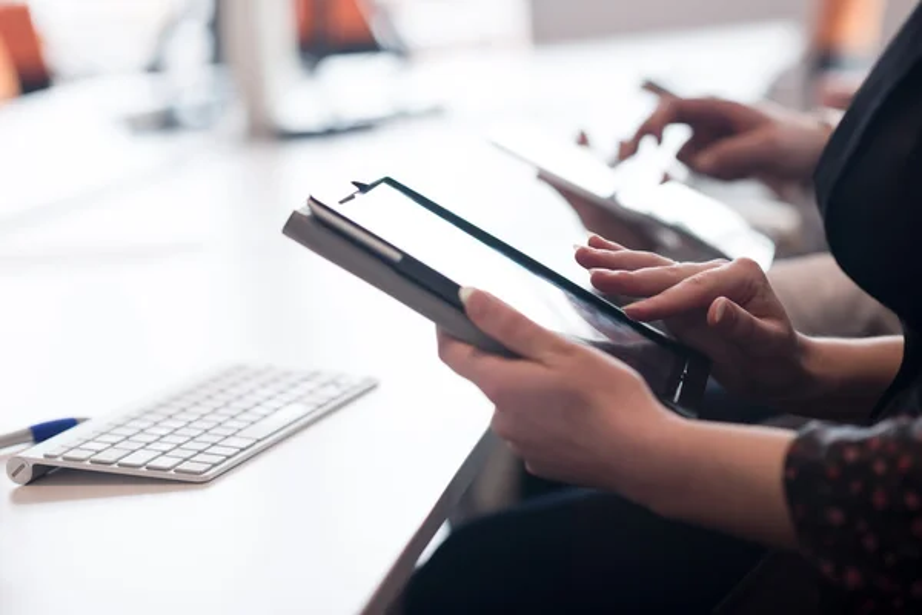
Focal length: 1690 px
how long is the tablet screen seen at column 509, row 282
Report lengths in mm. 206 millimeters
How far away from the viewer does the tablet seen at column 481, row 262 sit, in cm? 94.8 centimeters
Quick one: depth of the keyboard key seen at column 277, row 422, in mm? 970 millimeters
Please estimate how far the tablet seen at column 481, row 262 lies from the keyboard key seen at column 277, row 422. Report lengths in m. 0.150 meters
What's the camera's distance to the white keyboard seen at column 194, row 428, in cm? 96.1 centimeters
